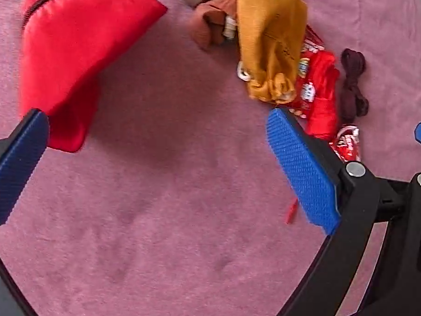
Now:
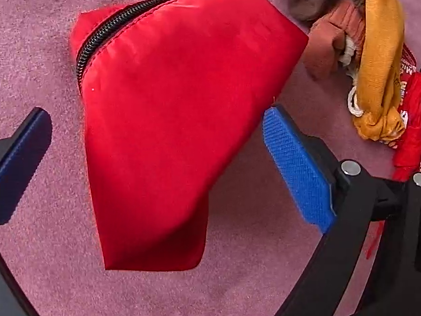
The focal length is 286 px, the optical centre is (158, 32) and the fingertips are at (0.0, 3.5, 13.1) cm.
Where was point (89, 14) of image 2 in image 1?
out of view
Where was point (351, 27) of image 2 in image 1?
[229, 8]
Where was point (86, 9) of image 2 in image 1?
out of view
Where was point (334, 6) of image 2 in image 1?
out of view
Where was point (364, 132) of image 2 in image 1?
[252, 94]
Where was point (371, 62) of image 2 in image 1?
[243, 32]
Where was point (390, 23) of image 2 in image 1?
[258, 1]
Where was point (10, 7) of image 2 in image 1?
out of view
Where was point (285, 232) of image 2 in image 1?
[181, 170]
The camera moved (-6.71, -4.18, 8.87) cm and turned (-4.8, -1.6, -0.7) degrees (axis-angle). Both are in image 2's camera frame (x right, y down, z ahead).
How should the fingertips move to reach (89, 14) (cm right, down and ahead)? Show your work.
Same point in image 1: out of view, so can't triangulate
Depth by eye: about 13.7 cm
Right of the camera = (x - centre x) * depth / focal length = (89 - 158) * 13.7 / 286 = -3.3 cm
Down from the camera = (y - centre y) * depth / focal length = (14 - 32) * 13.7 / 286 = -0.9 cm
From the fingertips = (right, down, depth) - fingertips = (-3.3, -0.9, 13.7) - (0.0, 3.5, 13.1) = (-3.3, -4.4, 0.6) cm
Between the fingers? no
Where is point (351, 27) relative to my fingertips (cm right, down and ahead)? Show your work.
Same point in image 1: (229, 8)
Lens distortion: too large to triangulate
Depth by eye: about 17.7 cm
Right of the camera: about 14.4 cm
Down from the camera: about -0.4 cm
From the fingertips = (right, down, depth) - fingertips = (14.4, -0.4, 17.7) - (0.0, 3.5, 13.1) = (14.4, -3.9, 4.6) cm
Between the fingers? no
